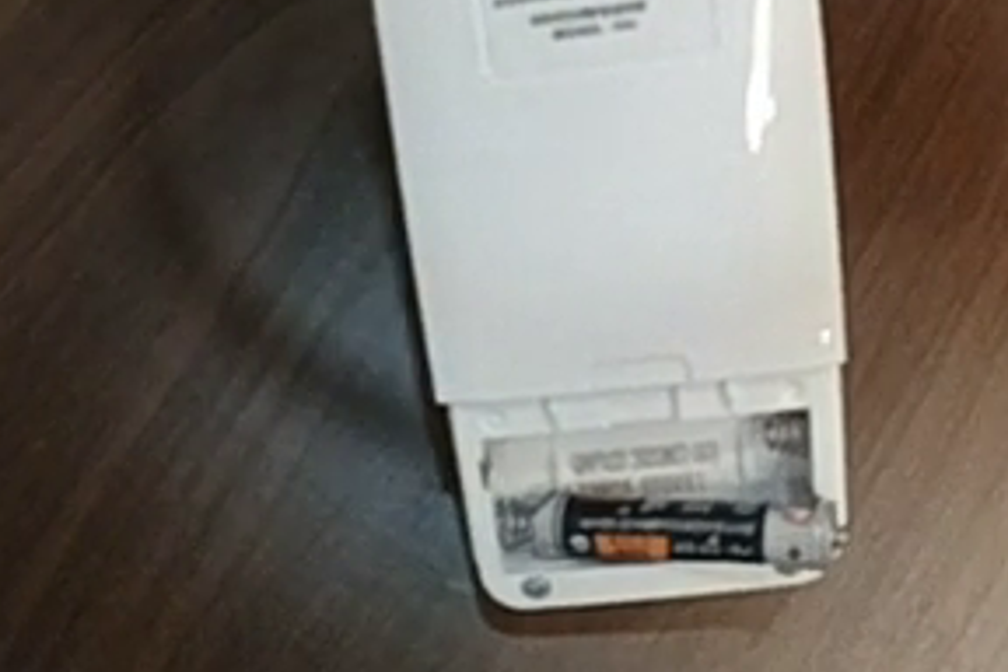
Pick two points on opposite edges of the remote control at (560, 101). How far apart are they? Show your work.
Physical size ~ 5.3 cm
Opposite edges: (389, 123), (823, 68)
Apparent size = sqrt((823 - 389)**2 + (123 - 68)**2) = 437 px
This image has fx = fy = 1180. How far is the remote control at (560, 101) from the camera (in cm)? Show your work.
Distance from the camera = focal length * physical size / apparent size = 1180 * 5.3 / 437 = 14.3 cm
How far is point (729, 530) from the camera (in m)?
0.154
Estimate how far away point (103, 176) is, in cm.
20.2
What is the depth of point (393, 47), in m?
0.142
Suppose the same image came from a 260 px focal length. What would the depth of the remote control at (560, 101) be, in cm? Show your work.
Distance from the camera = focal length * physical size / apparent size = 260 * 5.3 / 437 = 3.2 cm
